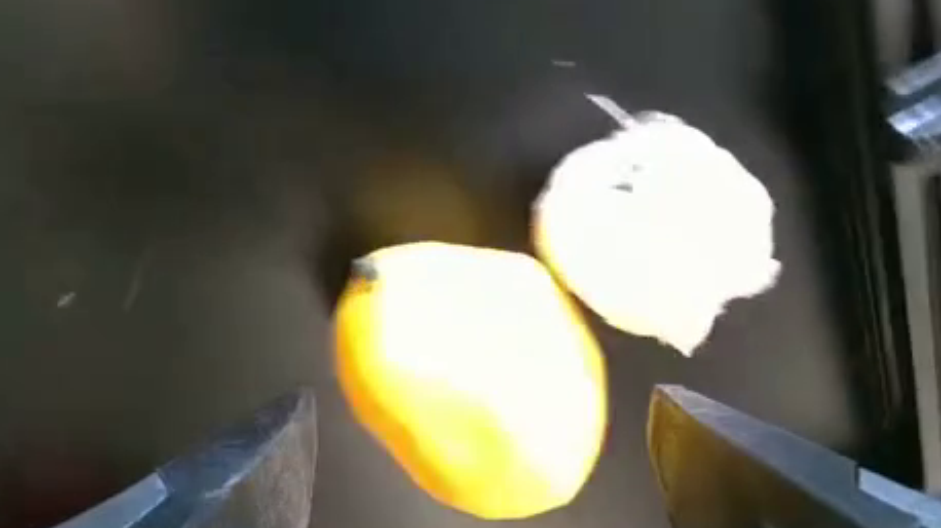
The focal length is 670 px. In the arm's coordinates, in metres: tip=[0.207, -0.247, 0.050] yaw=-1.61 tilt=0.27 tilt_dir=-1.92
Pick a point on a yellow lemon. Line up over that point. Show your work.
Yellow lemon: pixel (471, 368)
Spot straight below the gripper: (449, 339)
Gap right in the picture ≈ 0.004 m
Gap up in the picture ≈ -0.007 m
Picture right, in the arm's axes = (cos(yaw), sin(yaw)) = (cos(-1.61), sin(-1.61)) = (-0.039, -0.999)
Picture up, in the arm's axes = (-sin(yaw), cos(yaw)) = (0.999, -0.039)
Move = gap right · picture right + gap up · picture up = 0.004 · (-0.039, -0.999) + (-0.007) · (0.999, -0.039) = (-0.007, -0.004) m
New position = tip + move = (0.207, -0.247) + (-0.007, -0.004) = (0.200, -0.251) m
Distance to move = √((-0.007)² + (-0.004)²) = 0.008 m
Lined up to begin with (within 0.02 m)? 0.008 < 0.02, so yes
